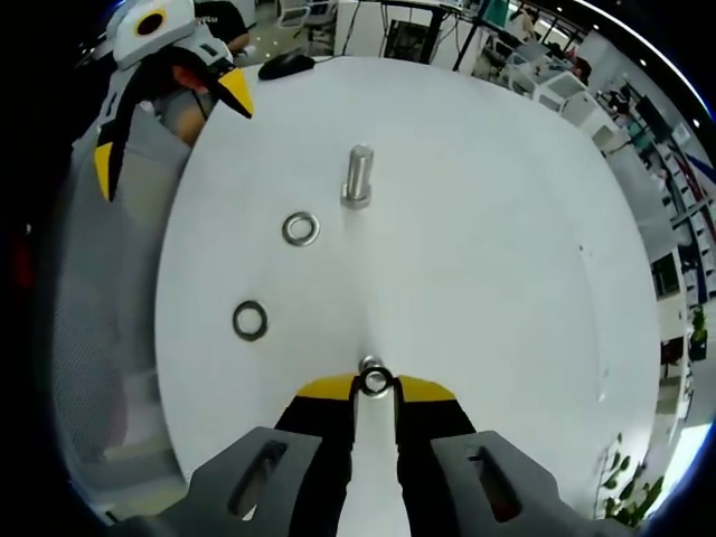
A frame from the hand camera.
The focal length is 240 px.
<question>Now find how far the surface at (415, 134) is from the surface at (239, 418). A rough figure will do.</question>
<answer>0.38 m.</answer>
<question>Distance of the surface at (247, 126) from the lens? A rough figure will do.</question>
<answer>0.26 m.</answer>
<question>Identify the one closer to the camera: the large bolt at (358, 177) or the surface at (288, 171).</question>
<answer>The large bolt at (358, 177).</answer>
